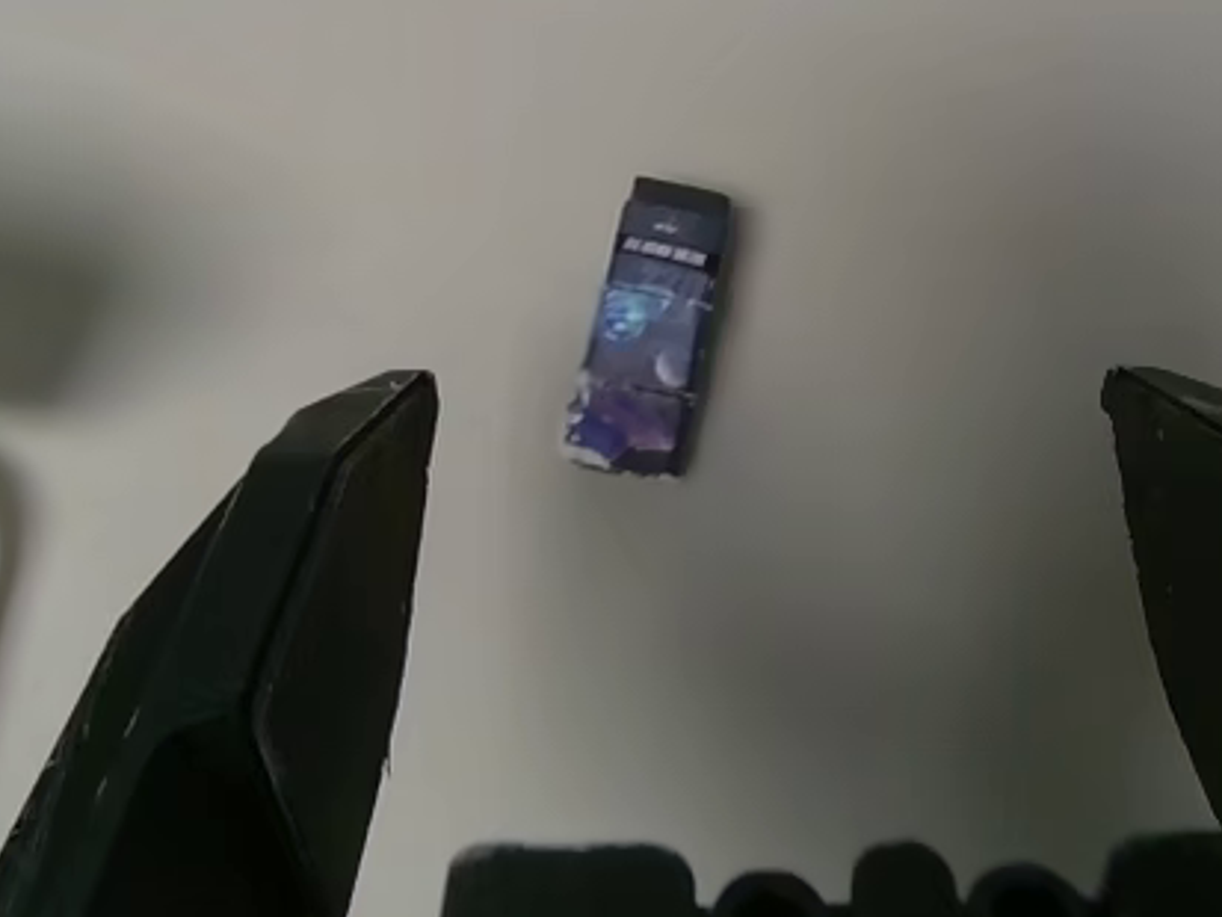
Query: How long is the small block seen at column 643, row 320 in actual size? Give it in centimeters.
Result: 4.2 centimeters
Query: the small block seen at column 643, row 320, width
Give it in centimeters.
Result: 1.8 centimeters
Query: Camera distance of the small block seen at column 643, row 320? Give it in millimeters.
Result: 166 millimeters
